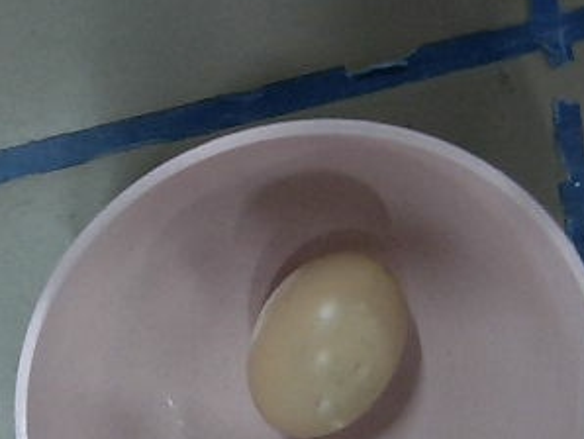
[request] What's the front-to-back distance from the spot at pixel (x=55, y=349) to the spot at pixel (x=20, y=242), relative to the camera? Reply in plain English.
[reply] The gap is 3.9 cm.
[request] Where along the depth axis is the spot at pixel (x=169, y=48), counting from the camera? Reply in plain English.
[reply] Its depth is about 25.3 cm.
[request] is the spot at pixel (x=271, y=216) closer than 18 cm to the camera
Yes or no?
[reply] No.
[request] What's the distance from my viewpoint to the spot at pixel (x=220, y=283)? Reply in plain English.
[reply] Estimated at 25.9 cm.
[request] What is the depth value of the spot at pixel (x=161, y=436)? Reply in plain English.
[reply] That's 25.4 cm.
[request] how far is it the spot at pixel (x=4, y=110) to the spot at pixel (x=55, y=349)
Reply in plain English.
[reply] Somewhere around 7.3 cm.
